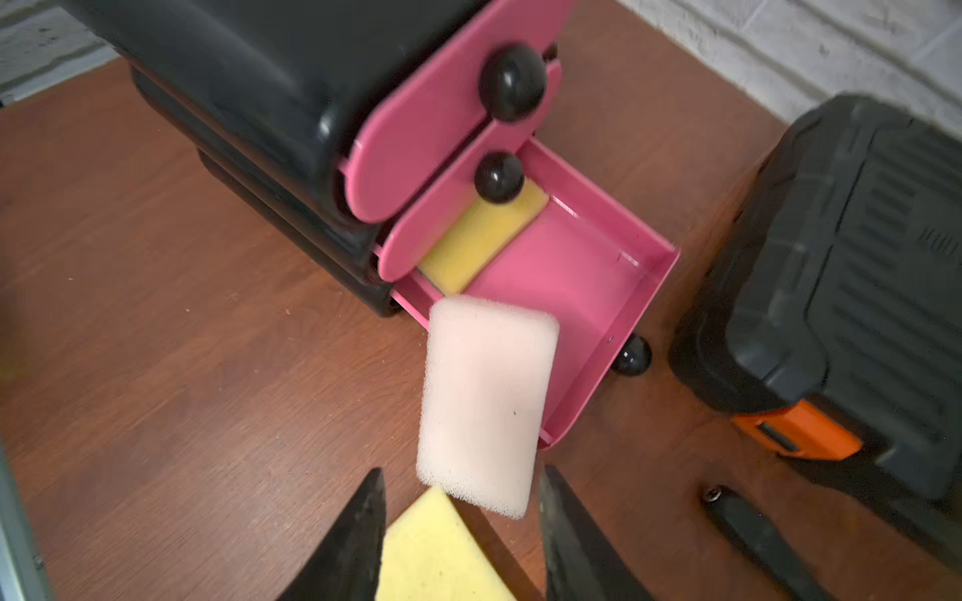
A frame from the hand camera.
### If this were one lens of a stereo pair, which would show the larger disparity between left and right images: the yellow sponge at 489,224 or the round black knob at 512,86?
the round black knob

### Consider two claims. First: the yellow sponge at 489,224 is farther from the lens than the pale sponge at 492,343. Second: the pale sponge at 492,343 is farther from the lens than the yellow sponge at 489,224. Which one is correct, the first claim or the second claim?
the first claim

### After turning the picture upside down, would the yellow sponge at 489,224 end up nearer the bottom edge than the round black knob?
no

